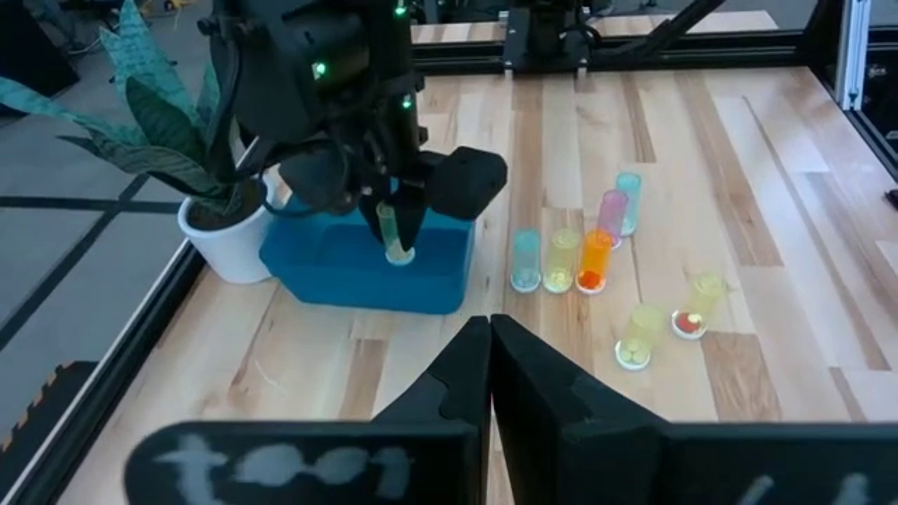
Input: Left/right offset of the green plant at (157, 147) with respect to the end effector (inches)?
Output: left by 8.8 in
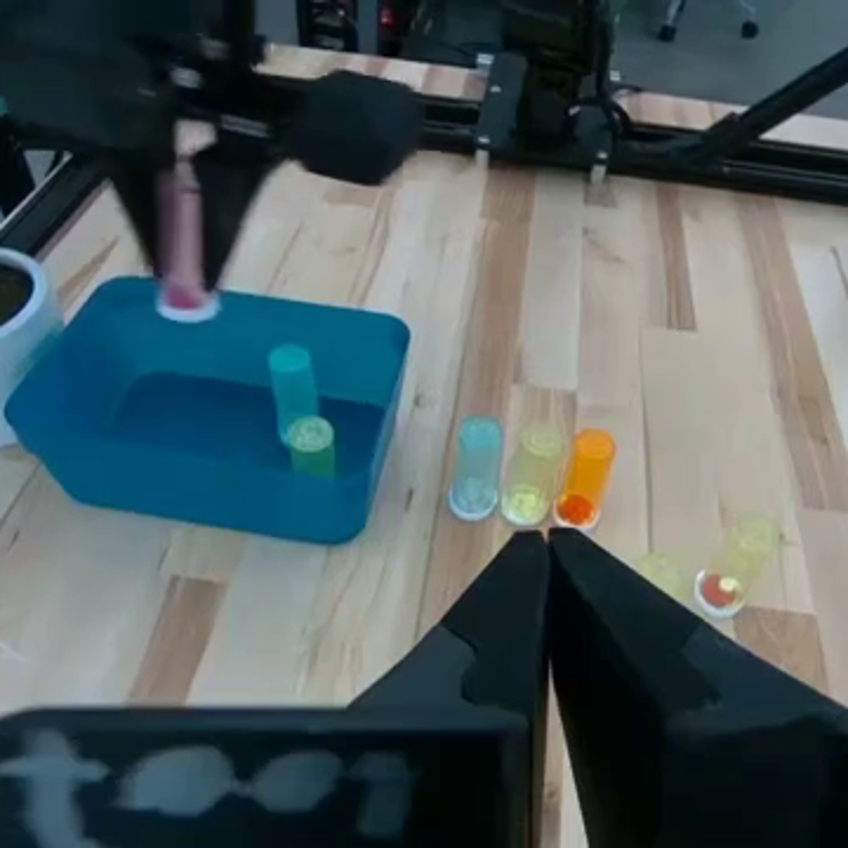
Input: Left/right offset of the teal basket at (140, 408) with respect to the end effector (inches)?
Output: left by 8.6 in
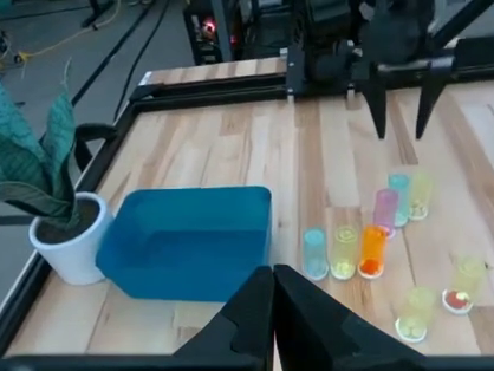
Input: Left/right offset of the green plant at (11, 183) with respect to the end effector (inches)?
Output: left by 8.5 in
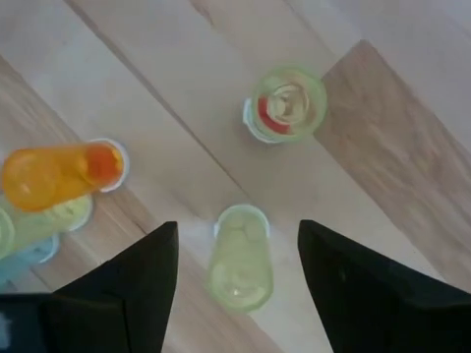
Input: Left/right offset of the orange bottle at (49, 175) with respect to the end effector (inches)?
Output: left by 2.6 in
